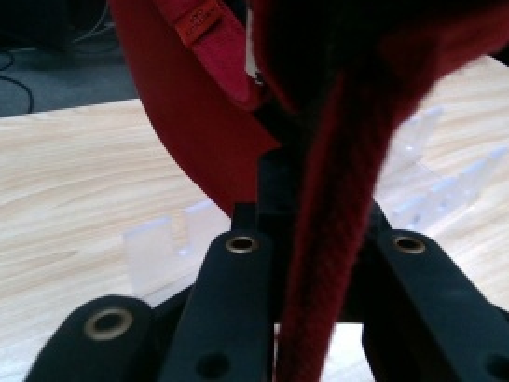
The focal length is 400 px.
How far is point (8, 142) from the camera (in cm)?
35.2
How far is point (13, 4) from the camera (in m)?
1.37
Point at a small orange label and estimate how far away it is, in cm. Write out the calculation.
Location: (204, 15)
Endpoints: (180, 35), (219, 7)
Apparent span = √((219 - 180)² + (35 - 7)²) = 48 px
Physical span ≈ 1.6 cm
Depth = focal length · physical span / apparent span = 400 · 1.6 / 48 = 13.3 cm
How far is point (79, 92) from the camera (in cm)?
150.7
